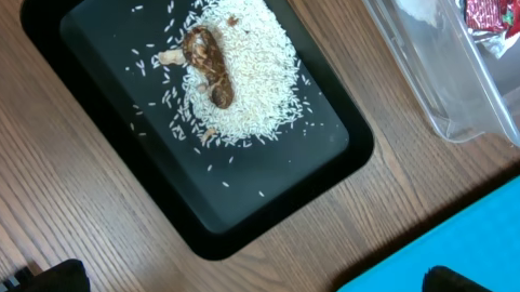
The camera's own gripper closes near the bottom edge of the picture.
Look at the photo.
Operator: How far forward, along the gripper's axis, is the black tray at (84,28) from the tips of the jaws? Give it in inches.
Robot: 10.2 inches
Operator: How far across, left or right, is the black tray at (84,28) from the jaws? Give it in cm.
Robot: Left by 15.5 centimeters
